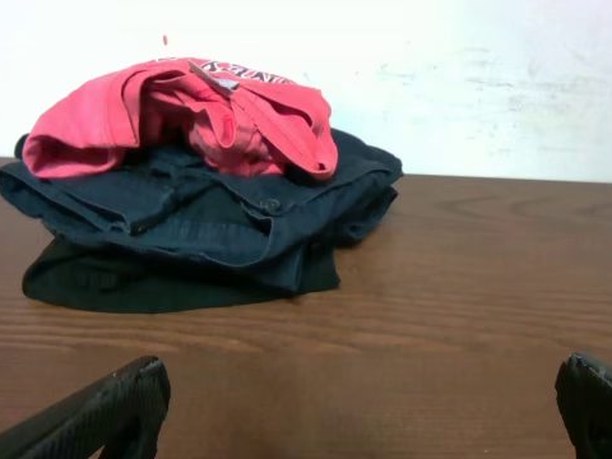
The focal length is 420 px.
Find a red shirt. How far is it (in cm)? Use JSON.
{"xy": [247, 116], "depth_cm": 30.8}
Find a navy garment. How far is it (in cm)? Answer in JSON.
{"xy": [160, 208], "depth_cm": 29.4}
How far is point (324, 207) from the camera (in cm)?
33.8
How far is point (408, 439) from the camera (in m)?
0.264
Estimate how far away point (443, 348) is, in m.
0.331
